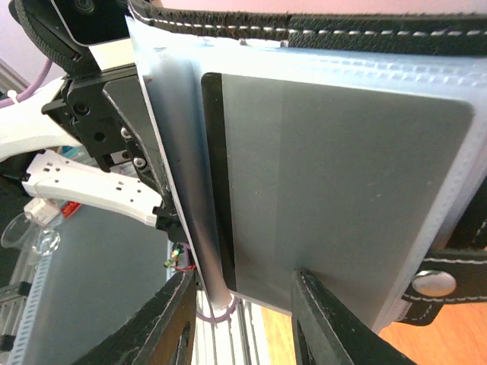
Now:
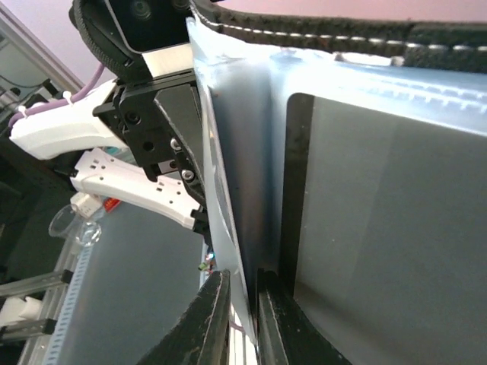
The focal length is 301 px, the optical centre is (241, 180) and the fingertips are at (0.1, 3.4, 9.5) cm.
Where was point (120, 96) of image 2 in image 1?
[68, 88]
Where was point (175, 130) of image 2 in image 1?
[124, 118]
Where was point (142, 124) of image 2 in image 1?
[92, 114]
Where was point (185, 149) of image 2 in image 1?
[134, 136]
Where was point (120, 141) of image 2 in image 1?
[73, 138]
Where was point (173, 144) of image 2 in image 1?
[123, 132]
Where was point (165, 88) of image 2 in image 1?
[113, 80]
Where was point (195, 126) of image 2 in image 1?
[143, 114]
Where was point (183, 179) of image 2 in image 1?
[135, 167]
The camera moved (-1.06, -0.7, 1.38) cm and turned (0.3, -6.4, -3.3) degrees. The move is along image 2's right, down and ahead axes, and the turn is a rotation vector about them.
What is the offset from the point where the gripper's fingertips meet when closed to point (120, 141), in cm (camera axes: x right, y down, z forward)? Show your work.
Same point in image 1: (73, 138)
Lens distortion: small
Corrected for the turn = (73, 138) rotated by (-0.3, 6.4, 3.3) degrees = (117, 134)
Shift in y = 134 - 141 = -7 px, too small to triangulate
Depth ≈ 31.1 cm
Right of the camera = (x - centre x) * depth / focal length = (120 - 241) * 31.1 / 301 = -12.5 cm
Down from the camera = (y - centre y) * depth / focal length = (141 - 180) * 31.1 / 301 = -4.0 cm
Offset = (right, down, depth) - fingertips = (-12.5, -4.0, 31.1) - (0.1, 3.4, 9.5) = (-12.6, -7.4, 21.6) cm
Would closing now pinch that exact spot? no
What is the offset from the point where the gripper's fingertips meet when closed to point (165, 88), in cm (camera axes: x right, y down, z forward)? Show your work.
Same point in image 1: (113, 80)
Lens distortion: small
Corrected for the turn = (113, 80) rotated by (-0.3, 6.4, 3.3) degrees = (157, 80)
Shift in x = 157 - 165 = -8 px, too small to triangulate
Depth ≈ 14.8 cm
Right of the camera = (x - centre x) * depth / focal length = (165 - 241) * 14.8 / 301 = -3.7 cm
Down from the camera = (y - centre y) * depth / focal length = (88 - 180) * 14.8 / 301 = -4.5 cm
Offset = (right, down, depth) - fingertips = (-3.7, -4.5, 14.8) - (0.1, 3.4, 9.5) = (-3.8, -7.9, 5.3) cm
Would closing now pinch that exact spot? no
